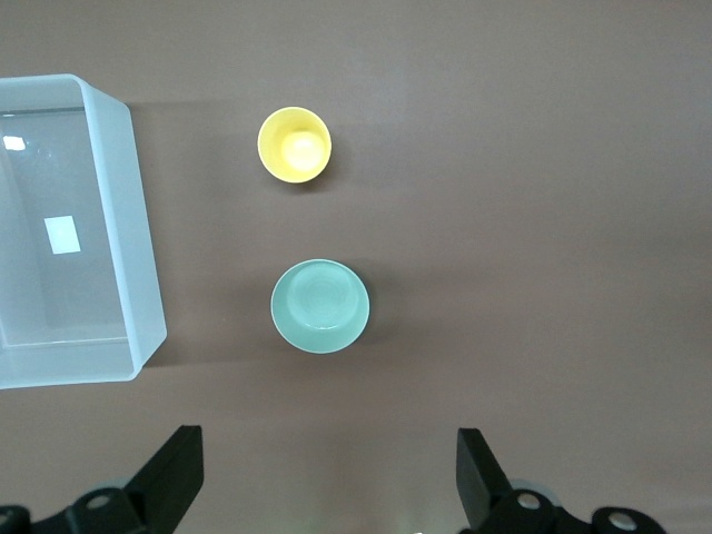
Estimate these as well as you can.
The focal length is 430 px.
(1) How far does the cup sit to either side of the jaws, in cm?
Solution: 6.9 cm to the left
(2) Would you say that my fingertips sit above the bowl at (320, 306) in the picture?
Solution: No
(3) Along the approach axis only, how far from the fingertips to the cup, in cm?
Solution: Approx. 37.9 cm
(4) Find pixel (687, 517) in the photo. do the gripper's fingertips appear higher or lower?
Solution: Higher
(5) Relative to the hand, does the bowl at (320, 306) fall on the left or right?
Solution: Left
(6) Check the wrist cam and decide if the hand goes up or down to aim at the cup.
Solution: Up
